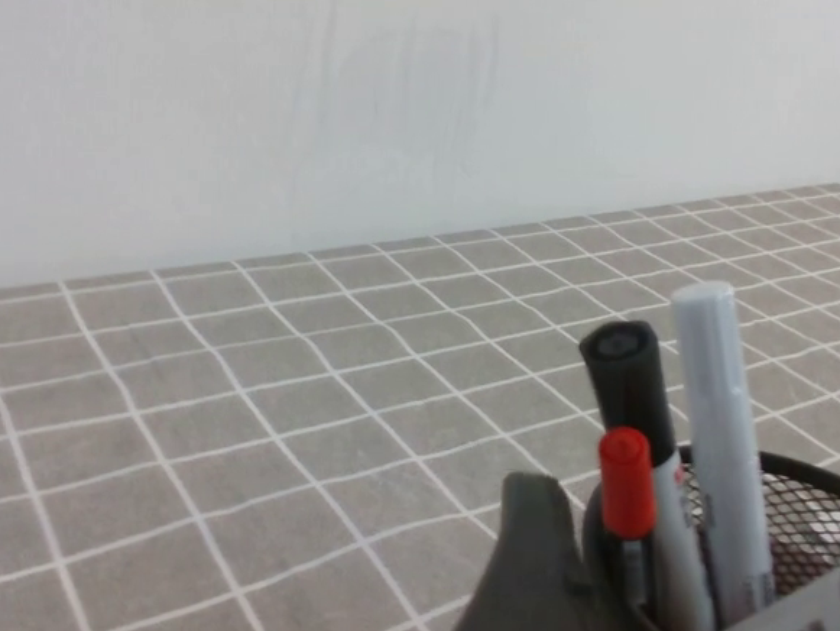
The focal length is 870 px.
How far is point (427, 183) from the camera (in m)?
0.586
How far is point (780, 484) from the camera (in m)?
0.227
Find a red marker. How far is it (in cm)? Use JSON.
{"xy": [628, 501], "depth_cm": 16.8}
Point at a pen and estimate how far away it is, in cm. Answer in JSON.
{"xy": [725, 450], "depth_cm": 20.9}
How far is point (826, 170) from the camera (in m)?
0.814
